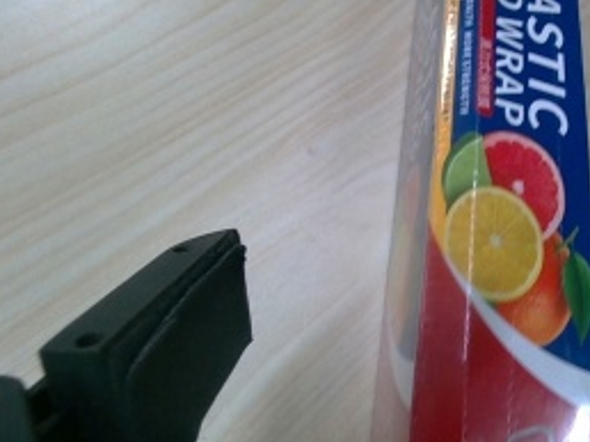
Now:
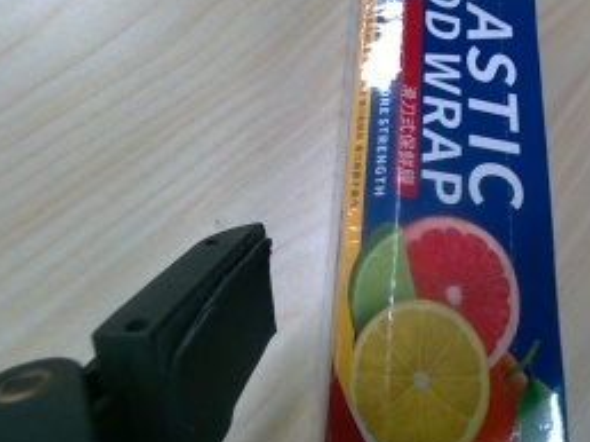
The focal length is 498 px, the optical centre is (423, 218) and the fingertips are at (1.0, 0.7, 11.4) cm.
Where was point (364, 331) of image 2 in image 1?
[454, 204]
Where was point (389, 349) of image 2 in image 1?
[473, 217]
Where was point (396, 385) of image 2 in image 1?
[478, 241]
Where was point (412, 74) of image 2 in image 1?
[488, 30]
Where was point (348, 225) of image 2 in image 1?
[441, 133]
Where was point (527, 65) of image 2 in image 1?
[571, 34]
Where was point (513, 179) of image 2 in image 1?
[560, 114]
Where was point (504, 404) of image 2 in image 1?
[553, 267]
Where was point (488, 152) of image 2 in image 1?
[542, 93]
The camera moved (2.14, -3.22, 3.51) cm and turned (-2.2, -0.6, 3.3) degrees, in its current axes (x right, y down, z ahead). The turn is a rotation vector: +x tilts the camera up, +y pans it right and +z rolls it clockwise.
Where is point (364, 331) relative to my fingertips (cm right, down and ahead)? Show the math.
Match in image 1: (454, 204)
Lens distortion: small
With the camera's turn undone = (454, 204) rotated by (2.2, 0.6, -3.3) degrees = (458, 183)
Parallax in y = 183 − 331 = -148 px
Pixels from centre = 183 − 218 = -35 px
Depth = (focal length × move down − pixels from centre × move ahead) / parallax = (498 × (-3.22) − (-35) × 3.51) / (-148) = (-1603.56 − (-122.85)) / (-148) = -1480.71 / (-148) = 10.0 cm
Right of the camera = (x − centre x) × depth / focal length = (364 − 423) × 10.0 / 498 = -1.2 cm
Down from the camera = (y − centre y) × depth / focal length = (331 − 218) × 10.0 / 498 = 2.3 cm
From the fingertips = (right, down, depth) − fingertips = (-1.2, 2.3, 10.0) − (1.0, 0.7, 11.4) = (-2.2, 1.6, -1.4) cm
Between the fingers? maybe
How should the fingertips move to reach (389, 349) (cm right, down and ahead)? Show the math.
Match in image 1: (473, 217)
Lens distortion: small
With the camera's turn undone = (473, 217) rotated by (2.2, 0.6, -3.3) degrees = (478, 195)
Parallax in y = 195 − 349 = -154 px
Pixels from centre = 195 − 218 = -23 px
Depth = (focal length × move down − pixels from centre × move ahead) / parallax = (498 × (-3.22) − (-23) × 3.51) / (-154) = (-1603.56 − (-80.73)) / (-154) = -1522.83 / (-154) = 9.9 cm
Right of the camera = (x − centre x) × depth / focal length = (389 − 423) × 9.9 / 498 = -0.7 cm
Down from the camera = (y − centre y) × depth / focal length = (349 − 218) × 9.9 / 498 = 2.6 cm
From the fingertips = (right, down, depth) − fingertips = (-0.7, 2.6, 9.9) − (1.0, 0.7, 11.4) = (-1.7, 1.9, -1.5) cm
Between the fingers? maybe
